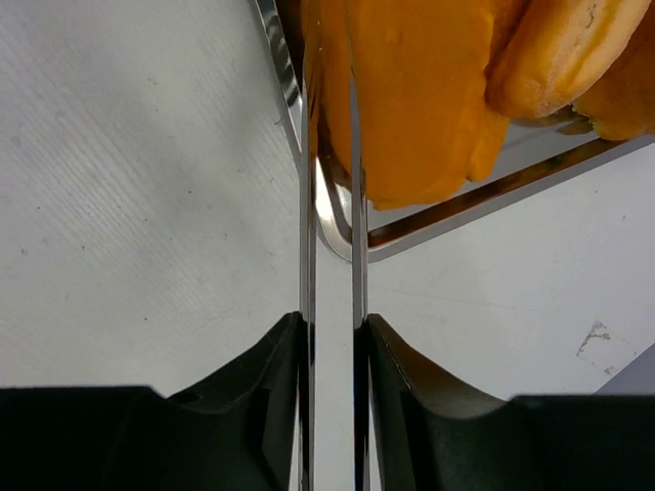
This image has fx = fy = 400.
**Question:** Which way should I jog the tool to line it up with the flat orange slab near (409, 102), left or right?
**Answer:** Right

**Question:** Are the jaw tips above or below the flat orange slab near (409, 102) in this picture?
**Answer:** Below

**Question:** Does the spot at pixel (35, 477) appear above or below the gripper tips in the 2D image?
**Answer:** Below

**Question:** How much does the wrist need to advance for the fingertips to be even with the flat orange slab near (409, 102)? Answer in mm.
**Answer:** Around 109mm

